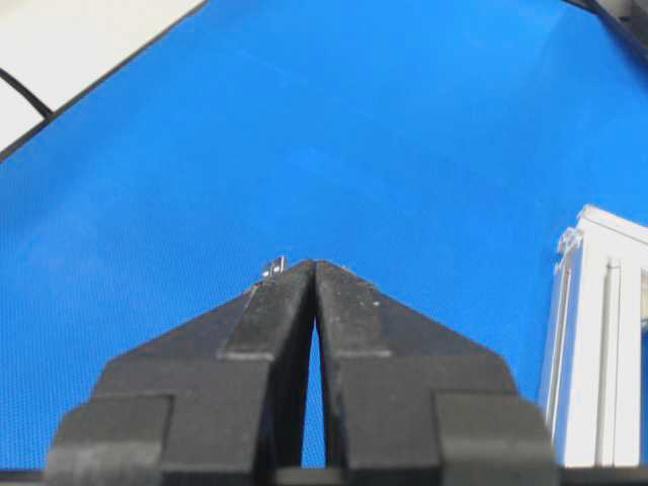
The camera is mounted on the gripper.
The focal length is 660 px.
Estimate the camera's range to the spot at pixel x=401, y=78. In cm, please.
Estimated at 41.2 centimetres.
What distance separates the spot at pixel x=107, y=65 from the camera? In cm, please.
I'd say 36.5 centimetres.
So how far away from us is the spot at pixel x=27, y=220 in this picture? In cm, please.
Roughly 27.8 centimetres from the viewpoint.
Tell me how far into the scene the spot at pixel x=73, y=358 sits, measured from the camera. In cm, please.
Maybe 24.2 centimetres.
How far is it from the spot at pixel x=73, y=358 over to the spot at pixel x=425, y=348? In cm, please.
Close to 18.1 centimetres.
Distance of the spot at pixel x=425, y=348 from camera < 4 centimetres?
No.
